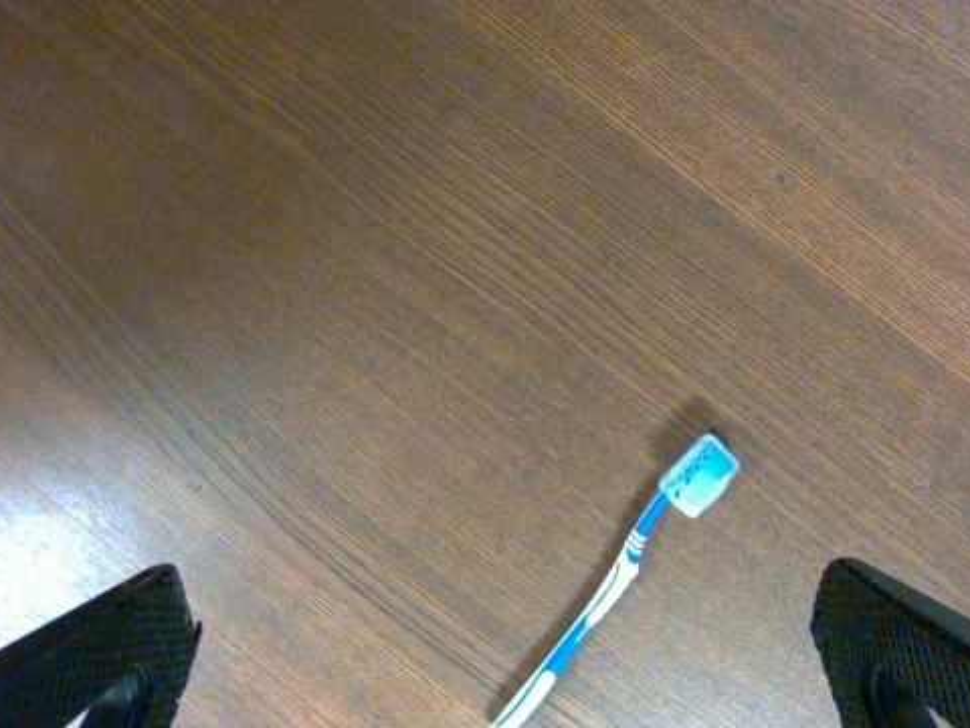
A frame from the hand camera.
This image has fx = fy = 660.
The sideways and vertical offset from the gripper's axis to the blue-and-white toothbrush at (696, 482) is 3.5 inches to the right and 4.6 inches down.
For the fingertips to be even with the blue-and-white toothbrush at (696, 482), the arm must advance 7.3 inches.
